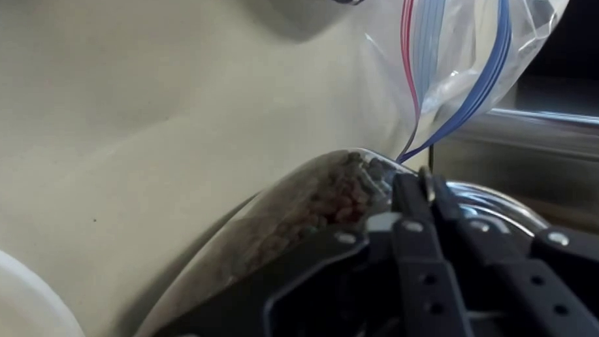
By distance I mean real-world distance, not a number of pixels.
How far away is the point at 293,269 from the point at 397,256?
0.079ft

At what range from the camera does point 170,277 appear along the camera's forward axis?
0.25 metres

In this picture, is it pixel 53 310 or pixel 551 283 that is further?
pixel 53 310

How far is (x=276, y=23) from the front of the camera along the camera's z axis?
0.27 metres

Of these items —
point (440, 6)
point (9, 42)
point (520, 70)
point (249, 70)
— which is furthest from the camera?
point (520, 70)

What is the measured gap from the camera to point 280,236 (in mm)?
203

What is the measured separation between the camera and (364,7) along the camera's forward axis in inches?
13.31

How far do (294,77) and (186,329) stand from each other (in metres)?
0.22

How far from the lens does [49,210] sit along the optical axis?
19.4 centimetres

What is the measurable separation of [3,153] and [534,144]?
415mm

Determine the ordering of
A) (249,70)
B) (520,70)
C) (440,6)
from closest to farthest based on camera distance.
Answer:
(249,70), (440,6), (520,70)

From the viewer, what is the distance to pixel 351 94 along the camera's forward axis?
1.138ft

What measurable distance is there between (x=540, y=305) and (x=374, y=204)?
0.12 metres

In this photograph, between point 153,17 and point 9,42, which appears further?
point 153,17

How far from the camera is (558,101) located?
0.48 m

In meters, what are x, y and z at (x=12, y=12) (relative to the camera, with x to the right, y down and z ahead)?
(-0.098, -0.054, 0.170)

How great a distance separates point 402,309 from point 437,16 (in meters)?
0.25

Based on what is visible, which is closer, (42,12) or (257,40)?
(42,12)

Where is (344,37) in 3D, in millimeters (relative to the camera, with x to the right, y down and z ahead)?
(31, -90, 326)

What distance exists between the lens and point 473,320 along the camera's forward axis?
9.3cm

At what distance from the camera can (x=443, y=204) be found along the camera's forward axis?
143mm

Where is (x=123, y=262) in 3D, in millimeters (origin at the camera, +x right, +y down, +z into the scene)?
(-80, 43, 224)

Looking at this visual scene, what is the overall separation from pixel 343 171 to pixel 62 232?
0.12 metres
